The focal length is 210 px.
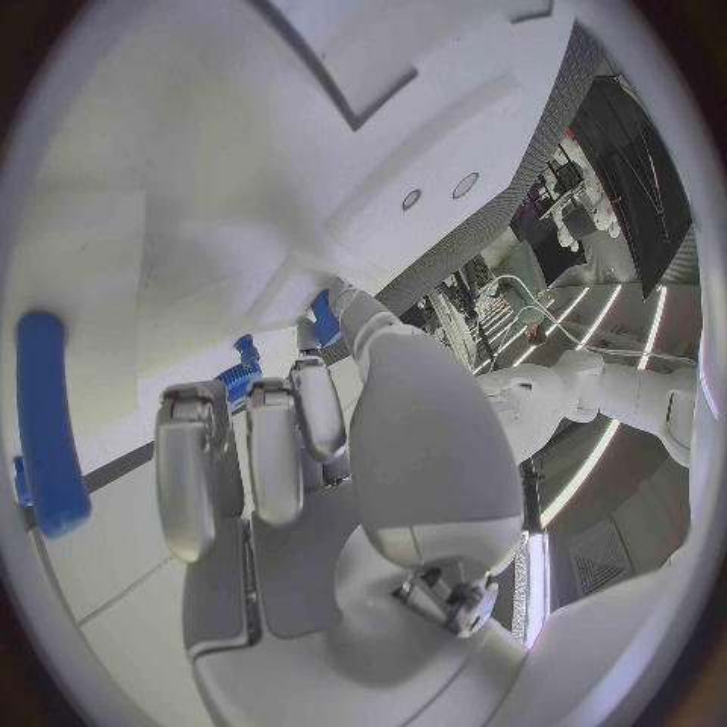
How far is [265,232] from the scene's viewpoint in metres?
0.070

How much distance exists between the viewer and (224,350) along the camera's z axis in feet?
0.414

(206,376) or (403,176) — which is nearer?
(403,176)

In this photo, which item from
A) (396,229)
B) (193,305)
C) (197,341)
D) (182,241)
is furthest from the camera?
(396,229)

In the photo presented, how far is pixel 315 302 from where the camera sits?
13.9 centimetres

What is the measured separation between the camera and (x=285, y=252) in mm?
87

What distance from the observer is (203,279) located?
67mm

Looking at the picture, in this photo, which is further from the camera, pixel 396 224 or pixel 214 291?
pixel 396 224

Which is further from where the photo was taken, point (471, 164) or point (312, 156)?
point (471, 164)

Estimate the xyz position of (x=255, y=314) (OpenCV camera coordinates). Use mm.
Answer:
(-62, -25, 116)

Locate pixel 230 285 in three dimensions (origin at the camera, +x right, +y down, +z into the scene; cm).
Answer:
(-5.8, -2.9, 8.2)

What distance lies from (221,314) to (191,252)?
0.044 meters

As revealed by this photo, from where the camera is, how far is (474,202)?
14.3 cm

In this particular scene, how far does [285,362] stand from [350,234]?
0.180 metres

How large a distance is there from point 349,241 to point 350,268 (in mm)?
28

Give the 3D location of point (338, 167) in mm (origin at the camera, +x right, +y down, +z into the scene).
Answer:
(-6, -58, 62)

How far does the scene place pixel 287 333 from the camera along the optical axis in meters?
0.174

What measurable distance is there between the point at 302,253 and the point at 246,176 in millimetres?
49

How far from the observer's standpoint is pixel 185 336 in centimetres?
8.6

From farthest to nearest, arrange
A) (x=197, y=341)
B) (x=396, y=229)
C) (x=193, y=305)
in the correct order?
(x=396, y=229) → (x=197, y=341) → (x=193, y=305)

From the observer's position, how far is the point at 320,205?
0.074m

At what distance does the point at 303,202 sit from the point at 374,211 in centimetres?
4.1
